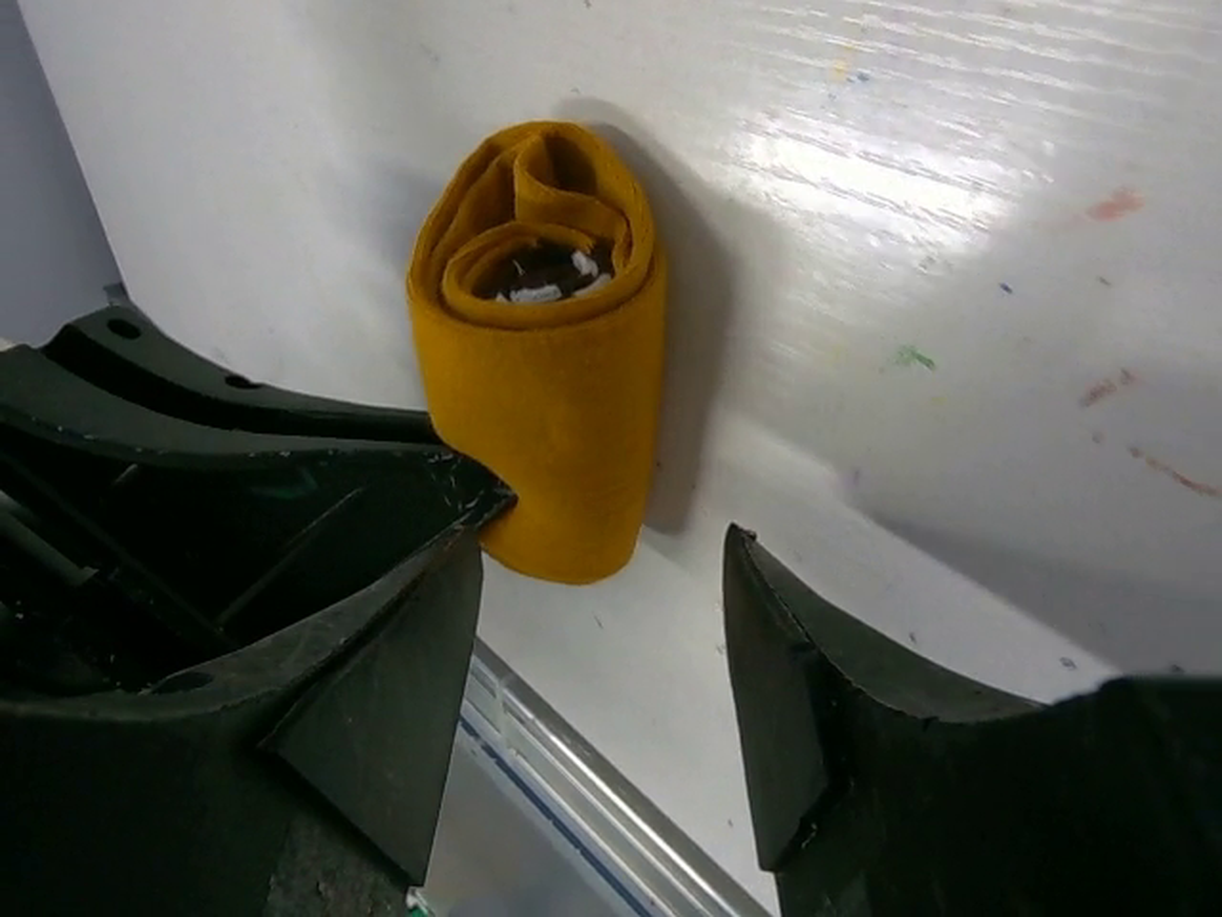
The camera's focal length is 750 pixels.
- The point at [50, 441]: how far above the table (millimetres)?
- 113 mm
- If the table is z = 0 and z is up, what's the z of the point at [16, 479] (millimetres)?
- 121 mm
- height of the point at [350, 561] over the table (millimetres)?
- 70 mm
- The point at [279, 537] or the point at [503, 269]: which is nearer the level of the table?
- the point at [503, 269]
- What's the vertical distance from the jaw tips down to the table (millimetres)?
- 45 mm
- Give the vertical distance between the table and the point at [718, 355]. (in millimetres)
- 0 mm
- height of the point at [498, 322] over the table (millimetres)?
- 41 mm
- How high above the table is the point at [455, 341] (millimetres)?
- 47 mm
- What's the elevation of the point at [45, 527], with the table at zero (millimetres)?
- 121 mm
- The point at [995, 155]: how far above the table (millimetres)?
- 0 mm
